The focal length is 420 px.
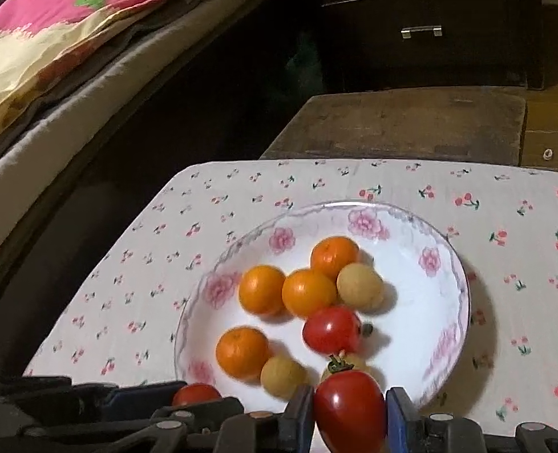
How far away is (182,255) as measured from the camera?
0.394 meters

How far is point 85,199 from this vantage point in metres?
0.491

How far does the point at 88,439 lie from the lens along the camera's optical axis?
11.9cm

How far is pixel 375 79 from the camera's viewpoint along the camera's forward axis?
1019 mm

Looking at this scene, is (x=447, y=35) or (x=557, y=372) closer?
(x=557, y=372)

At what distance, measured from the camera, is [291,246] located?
0.321 metres

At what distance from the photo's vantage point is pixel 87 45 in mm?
503

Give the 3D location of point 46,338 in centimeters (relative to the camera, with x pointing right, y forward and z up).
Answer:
(-24.6, 38.5, -10.3)

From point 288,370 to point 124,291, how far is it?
0.219 metres

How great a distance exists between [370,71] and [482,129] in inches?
27.00

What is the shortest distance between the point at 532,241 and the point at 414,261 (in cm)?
8.9

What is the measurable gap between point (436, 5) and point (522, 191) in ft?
2.415

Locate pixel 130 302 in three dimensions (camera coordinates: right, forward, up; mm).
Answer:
(-139, 373, -65)

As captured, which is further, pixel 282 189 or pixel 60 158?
pixel 60 158

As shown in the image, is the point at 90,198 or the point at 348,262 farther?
the point at 90,198

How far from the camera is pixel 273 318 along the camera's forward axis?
0.951 feet

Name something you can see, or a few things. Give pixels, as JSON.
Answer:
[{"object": "green stem", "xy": [339, 364]}]

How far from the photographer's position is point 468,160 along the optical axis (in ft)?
1.189
